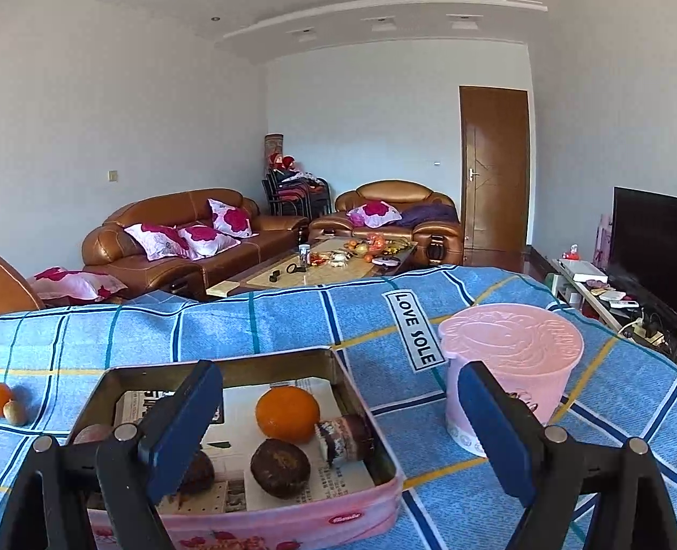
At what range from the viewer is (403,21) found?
2906 mm

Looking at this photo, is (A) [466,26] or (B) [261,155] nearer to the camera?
(A) [466,26]

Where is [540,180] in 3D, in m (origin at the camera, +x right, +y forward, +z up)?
(2.439, 3.331, 1.143)

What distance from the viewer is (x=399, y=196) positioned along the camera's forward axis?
360.0 centimetres

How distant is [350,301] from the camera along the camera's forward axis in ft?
1.108

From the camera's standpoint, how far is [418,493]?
0.169 meters

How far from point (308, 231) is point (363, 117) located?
5.632ft

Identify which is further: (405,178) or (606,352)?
(405,178)

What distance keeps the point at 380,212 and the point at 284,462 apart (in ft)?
10.739

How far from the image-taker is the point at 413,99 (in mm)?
3646

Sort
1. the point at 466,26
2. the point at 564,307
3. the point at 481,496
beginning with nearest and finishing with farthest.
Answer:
1. the point at 481,496
2. the point at 564,307
3. the point at 466,26

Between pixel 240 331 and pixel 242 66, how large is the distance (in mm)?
4367

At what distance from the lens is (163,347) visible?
0.277m

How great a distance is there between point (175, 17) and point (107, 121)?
4.742ft

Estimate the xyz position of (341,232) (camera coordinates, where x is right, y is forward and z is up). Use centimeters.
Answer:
(3.5, 326.6, 42.0)

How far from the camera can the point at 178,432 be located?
0.073 meters

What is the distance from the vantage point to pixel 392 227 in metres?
3.165

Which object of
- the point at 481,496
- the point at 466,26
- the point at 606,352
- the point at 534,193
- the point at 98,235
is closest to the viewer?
the point at 481,496

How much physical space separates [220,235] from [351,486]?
2.568 metres

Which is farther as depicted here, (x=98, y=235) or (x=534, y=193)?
(x=534, y=193)

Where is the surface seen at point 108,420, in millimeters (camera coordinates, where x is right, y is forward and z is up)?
(-185, 198, -117)

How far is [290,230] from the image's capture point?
320.8 centimetres

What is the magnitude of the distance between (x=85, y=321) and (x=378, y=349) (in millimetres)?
316
